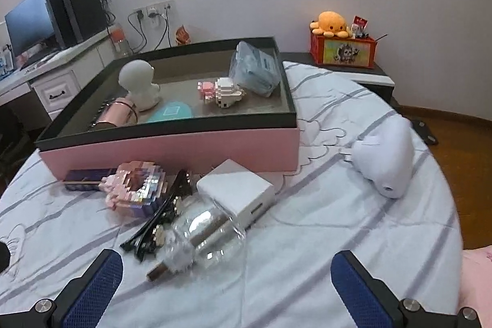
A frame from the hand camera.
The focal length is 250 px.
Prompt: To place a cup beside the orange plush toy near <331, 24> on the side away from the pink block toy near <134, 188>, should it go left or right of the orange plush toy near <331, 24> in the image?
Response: right

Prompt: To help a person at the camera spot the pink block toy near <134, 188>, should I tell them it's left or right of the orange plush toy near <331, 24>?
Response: left

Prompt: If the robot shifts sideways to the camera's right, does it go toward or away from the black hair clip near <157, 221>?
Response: away from

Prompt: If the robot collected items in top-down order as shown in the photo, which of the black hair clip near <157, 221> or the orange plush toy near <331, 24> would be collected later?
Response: the black hair clip

